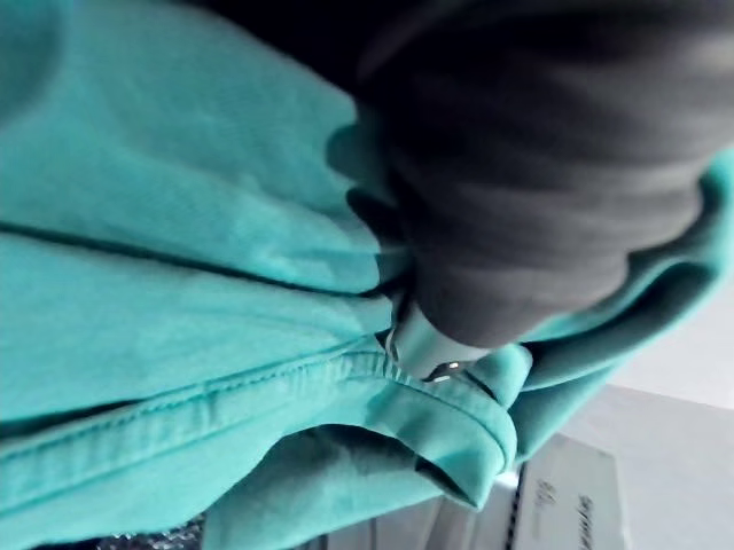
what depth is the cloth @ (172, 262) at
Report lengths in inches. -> 2.3 in
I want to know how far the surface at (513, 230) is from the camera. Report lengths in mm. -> 112 mm
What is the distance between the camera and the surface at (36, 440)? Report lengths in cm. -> 5.3 cm
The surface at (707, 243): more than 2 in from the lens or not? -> Yes
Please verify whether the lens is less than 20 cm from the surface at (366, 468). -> Yes
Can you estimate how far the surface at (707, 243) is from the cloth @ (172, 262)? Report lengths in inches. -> 4.3 in
